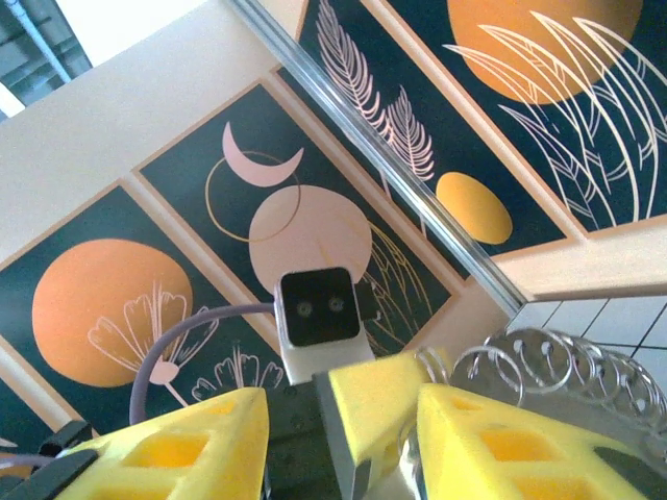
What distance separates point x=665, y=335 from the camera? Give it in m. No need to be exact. Approx. 0.52 meters.
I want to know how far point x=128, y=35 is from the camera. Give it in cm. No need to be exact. Approx. 175 centimeters.
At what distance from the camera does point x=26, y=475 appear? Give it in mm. Approx. 321 millimeters.
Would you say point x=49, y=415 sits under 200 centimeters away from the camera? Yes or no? Yes.
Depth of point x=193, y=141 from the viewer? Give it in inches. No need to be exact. Approx. 32 inches.
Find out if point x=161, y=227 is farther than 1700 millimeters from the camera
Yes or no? No.
